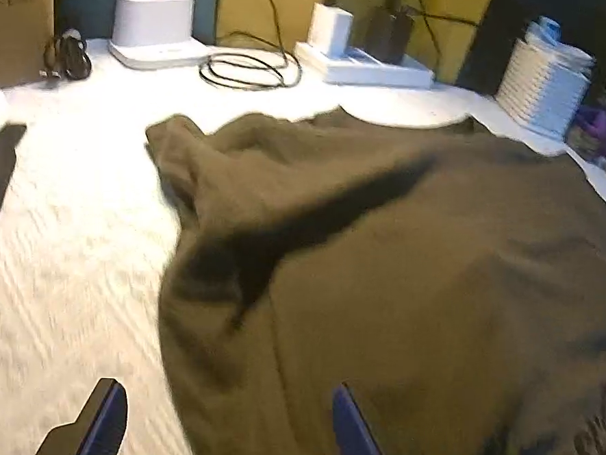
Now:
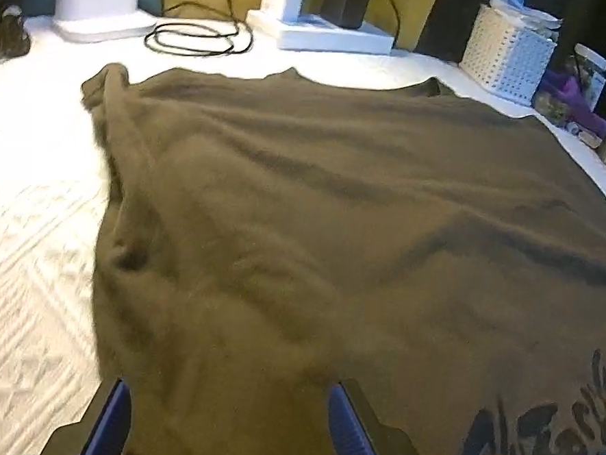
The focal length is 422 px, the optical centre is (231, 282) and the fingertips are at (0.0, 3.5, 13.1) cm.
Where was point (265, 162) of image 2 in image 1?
[315, 198]
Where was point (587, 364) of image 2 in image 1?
[595, 397]
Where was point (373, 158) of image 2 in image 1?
[413, 195]
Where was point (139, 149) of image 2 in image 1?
[200, 184]
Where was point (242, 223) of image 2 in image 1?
[292, 255]
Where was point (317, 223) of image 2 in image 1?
[359, 256]
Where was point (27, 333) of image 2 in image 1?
[100, 342]
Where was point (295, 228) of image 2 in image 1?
[339, 260]
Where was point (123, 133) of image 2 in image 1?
[185, 170]
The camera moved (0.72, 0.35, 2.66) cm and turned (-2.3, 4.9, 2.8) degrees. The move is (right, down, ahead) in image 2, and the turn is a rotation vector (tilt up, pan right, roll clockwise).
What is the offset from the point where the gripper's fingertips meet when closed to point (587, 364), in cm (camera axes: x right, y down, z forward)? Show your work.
In image 1: (595, 397)
Lens distortion: too large to triangulate
Depth ~ 17.3 cm
Right of the camera ~ 20.4 cm
Down from the camera ~ 4.7 cm
From the fingertips = (right, down, depth) - fingertips = (20.4, 4.7, 17.3) - (0.0, 3.5, 13.1) = (20.4, 1.2, 4.2) cm
Between the fingers? no
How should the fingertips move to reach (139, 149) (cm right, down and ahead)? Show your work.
In image 1: (200, 184)
Lens distortion: too large to triangulate
Depth ~ 19.8 cm
Right of the camera ~ -4.6 cm
Down from the camera ~ -6.6 cm
From the fingertips = (right, down, depth) - fingertips = (-4.6, -6.6, 19.8) - (0.0, 3.5, 13.1) = (-4.6, -10.1, 6.7) cm
Between the fingers? no
